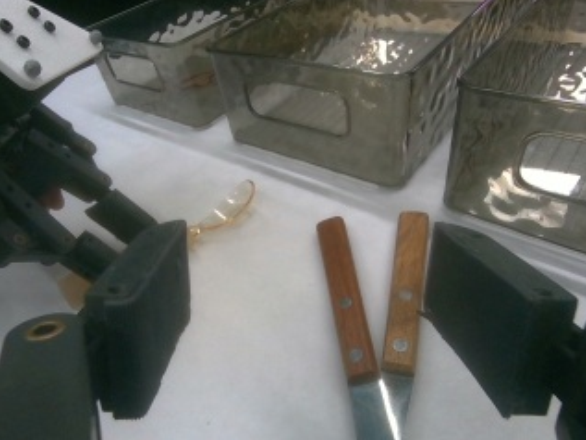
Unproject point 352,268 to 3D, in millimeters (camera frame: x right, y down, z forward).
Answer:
(29, 25, 203)

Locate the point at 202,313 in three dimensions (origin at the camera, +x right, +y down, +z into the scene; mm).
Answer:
(-48, 49, 208)

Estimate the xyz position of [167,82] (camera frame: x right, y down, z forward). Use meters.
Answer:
(-0.107, -0.117, 0.335)

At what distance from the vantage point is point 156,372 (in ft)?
0.241

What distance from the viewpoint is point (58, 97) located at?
45.8 centimetres

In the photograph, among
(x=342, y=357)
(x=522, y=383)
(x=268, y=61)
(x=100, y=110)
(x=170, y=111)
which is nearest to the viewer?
(x=522, y=383)

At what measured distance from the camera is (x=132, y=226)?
0.770 ft

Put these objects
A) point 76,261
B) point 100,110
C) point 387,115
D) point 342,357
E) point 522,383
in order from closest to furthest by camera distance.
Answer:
1. point 522,383
2. point 342,357
3. point 76,261
4. point 387,115
5. point 100,110

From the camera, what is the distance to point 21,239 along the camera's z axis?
171mm

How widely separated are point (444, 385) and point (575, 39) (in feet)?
1.163

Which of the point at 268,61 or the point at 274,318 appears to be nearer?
the point at 274,318

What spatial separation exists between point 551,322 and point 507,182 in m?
0.154

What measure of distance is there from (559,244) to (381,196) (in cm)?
9.6

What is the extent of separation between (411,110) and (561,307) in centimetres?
17.6

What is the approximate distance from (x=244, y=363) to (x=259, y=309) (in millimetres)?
30

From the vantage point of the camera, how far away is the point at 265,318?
0.201 metres

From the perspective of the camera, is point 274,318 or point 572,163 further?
point 572,163

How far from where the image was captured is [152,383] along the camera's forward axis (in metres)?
0.071

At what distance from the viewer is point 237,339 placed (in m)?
0.195

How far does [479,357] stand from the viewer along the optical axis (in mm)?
80

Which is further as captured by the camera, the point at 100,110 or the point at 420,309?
the point at 100,110

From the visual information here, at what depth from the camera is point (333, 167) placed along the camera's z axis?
277 mm

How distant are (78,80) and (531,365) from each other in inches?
22.01
